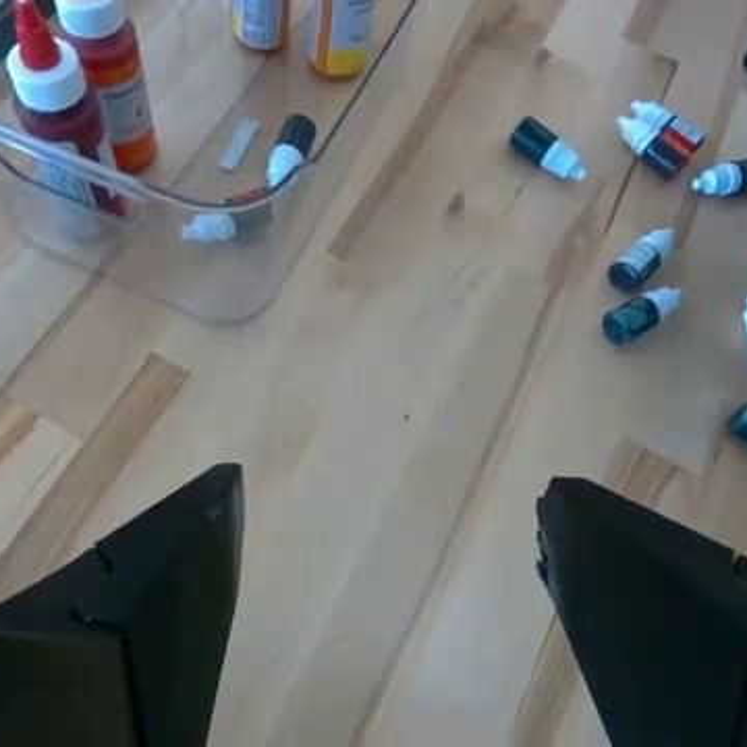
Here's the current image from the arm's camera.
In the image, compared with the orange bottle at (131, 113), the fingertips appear lower.
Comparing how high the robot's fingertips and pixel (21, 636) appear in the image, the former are higher.
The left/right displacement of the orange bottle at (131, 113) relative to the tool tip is 112mm left.
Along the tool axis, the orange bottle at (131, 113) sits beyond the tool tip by 255mm.
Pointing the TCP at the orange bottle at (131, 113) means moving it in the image up.
